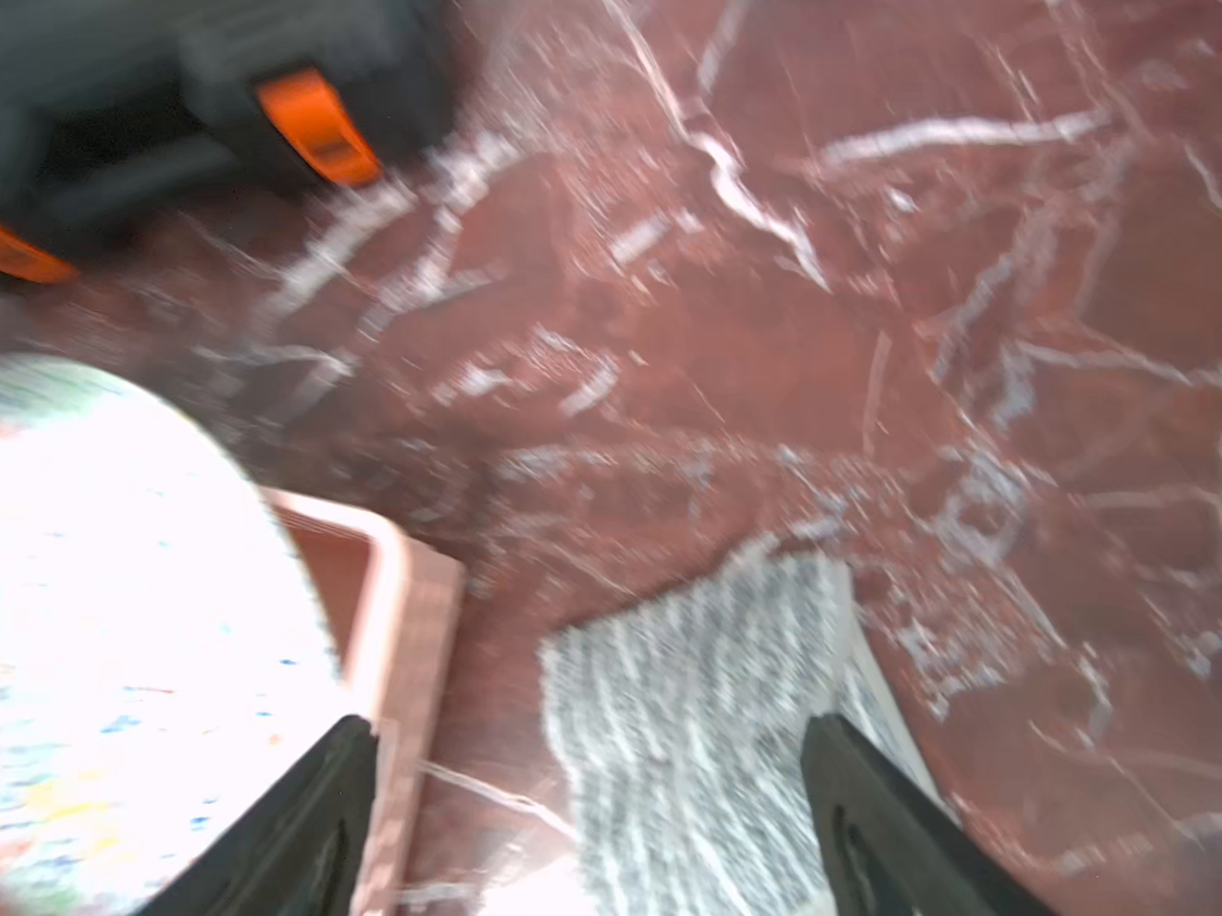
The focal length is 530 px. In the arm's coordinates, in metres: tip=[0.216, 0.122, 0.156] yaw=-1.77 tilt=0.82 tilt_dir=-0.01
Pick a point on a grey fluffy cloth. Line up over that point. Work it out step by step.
Grey fluffy cloth: pixel (686, 690)
Spot straight below the gripper: (652, 687)
Gap right in the picture ≈ 0.012 m
Gap up in the picture ≈ -0.001 m
Picture right, in the arm's axes = (cos(yaw), sin(yaw)) = (cos(-1.77), sin(-1.77)) = (-0.198, -0.980)
Picture up, in the arm's axes = (-sin(yaw), cos(yaw)) = (0.980, -0.198)
Move = gap right × picture right + gap up × picture up = 0.012 × (-0.198, -0.980) + (-0.001) × (0.980, -0.198) = (-0.003, -0.012) m
Goal = tip + move = (0.216, 0.122) + (-0.003, -0.012) = (0.213, 0.110) m
Length of the move = √((-0.003)² + (-0.012)²) = 0.012 m
Lined up to begin with (within 0.02 m)? 0.012 < 0.02, so yes
